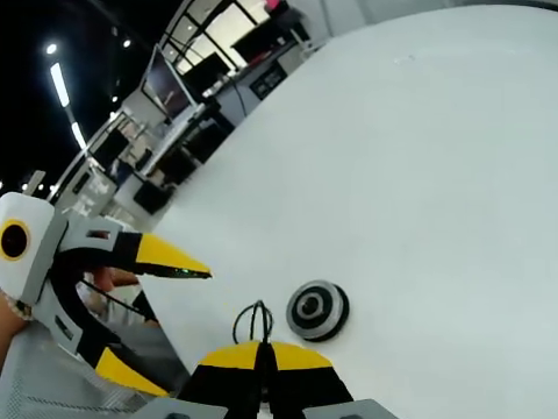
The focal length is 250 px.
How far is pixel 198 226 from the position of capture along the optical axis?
15.58 inches

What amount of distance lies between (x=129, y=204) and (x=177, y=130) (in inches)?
125.19

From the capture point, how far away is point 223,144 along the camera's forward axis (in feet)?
2.098

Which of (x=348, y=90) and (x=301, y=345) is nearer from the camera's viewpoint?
(x=301, y=345)

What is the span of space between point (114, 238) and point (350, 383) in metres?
0.180

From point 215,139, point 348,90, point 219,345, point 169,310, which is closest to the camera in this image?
point 219,345

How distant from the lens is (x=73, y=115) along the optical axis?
2789 millimetres

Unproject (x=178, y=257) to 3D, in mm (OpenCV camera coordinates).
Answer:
(-59, 28, 135)

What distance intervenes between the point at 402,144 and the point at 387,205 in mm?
85

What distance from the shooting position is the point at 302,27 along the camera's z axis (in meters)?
1.885

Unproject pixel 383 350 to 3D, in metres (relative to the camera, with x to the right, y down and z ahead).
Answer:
(0.067, 0.087, 0.126)

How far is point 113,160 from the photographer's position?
2.814 metres

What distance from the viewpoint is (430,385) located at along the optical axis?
92mm

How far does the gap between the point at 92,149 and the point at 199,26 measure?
297.1 centimetres

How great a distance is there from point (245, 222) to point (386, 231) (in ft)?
0.601

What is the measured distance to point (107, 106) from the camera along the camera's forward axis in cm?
352.3

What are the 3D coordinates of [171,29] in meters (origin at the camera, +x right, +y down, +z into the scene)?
(-1.680, -2.940, 2.913)

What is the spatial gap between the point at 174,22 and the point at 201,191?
4.006 m

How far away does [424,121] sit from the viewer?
237mm

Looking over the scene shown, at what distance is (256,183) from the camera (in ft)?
1.216

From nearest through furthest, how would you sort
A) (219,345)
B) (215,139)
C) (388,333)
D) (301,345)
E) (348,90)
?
(388,333) → (301,345) → (219,345) → (348,90) → (215,139)

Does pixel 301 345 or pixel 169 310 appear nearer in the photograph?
pixel 301 345

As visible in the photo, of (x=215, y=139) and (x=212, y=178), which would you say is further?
(x=215, y=139)
